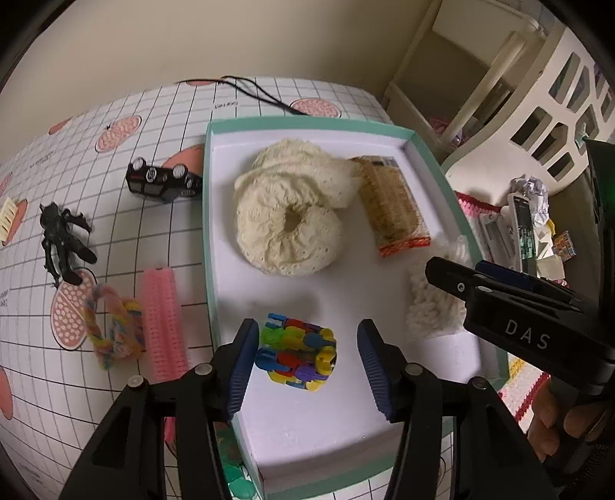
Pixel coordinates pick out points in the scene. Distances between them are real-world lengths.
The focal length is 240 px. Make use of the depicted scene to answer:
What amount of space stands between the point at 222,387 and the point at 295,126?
225 millimetres

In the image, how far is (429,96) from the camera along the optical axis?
0.377 metres

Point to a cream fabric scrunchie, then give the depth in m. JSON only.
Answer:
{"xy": [288, 227], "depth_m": 0.166}

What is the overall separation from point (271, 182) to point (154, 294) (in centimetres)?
10.2

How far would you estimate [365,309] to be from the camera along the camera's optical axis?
17.0cm

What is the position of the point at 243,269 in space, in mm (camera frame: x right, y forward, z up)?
(-44, 162, -3)

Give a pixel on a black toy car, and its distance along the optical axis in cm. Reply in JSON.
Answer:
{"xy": [162, 181], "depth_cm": 14.6}

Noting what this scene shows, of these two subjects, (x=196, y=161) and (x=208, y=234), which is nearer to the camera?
(x=208, y=234)

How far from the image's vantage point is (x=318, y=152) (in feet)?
0.610

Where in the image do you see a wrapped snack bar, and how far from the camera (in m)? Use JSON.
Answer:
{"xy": [392, 208], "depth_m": 0.183}

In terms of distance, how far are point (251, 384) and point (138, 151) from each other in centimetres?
24.9

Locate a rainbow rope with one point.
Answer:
(112, 327)

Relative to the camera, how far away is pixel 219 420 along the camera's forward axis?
63mm

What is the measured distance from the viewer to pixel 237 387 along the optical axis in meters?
0.078

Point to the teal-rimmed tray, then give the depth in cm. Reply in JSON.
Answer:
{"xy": [308, 123], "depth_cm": 20.6}

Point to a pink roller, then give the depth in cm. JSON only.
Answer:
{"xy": [162, 327], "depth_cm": 11.6}

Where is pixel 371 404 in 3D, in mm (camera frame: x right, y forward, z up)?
(47, 145, -101)

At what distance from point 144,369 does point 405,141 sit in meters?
0.345

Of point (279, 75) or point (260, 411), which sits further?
point (279, 75)

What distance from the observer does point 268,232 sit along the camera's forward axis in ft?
0.520

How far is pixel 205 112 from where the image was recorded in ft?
0.725

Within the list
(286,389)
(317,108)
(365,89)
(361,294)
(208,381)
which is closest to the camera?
(208,381)

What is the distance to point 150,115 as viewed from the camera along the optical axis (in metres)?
0.205
